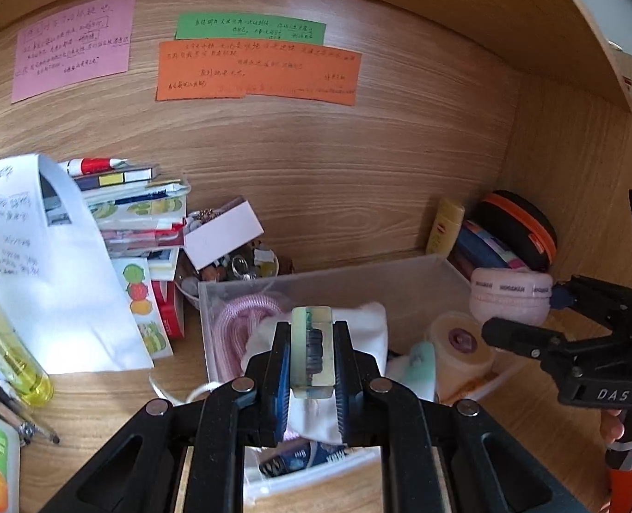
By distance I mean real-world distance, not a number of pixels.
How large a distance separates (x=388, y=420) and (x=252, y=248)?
0.252 m

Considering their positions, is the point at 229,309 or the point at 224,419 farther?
the point at 229,309

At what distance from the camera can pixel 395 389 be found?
7.6 centimetres

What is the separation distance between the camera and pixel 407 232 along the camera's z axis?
434 millimetres

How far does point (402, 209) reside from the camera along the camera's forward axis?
405 millimetres

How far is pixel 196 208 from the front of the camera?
0.292m

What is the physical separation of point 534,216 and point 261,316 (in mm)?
402

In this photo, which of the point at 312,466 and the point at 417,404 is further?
the point at 312,466

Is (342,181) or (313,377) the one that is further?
(342,181)

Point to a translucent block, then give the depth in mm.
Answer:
(312,325), 114 mm

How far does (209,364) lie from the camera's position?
0.519 ft

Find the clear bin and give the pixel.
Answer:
(332, 279)

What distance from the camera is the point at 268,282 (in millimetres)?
237

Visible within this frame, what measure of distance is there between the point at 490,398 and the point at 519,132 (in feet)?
1.392

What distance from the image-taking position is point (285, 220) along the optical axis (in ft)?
1.128

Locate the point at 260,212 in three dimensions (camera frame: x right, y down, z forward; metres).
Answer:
(-0.064, -0.052, 0.325)

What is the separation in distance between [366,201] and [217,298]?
24.1 cm

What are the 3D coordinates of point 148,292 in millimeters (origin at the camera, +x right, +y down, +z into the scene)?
(-136, 29, 201)

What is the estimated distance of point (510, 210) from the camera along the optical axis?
362mm
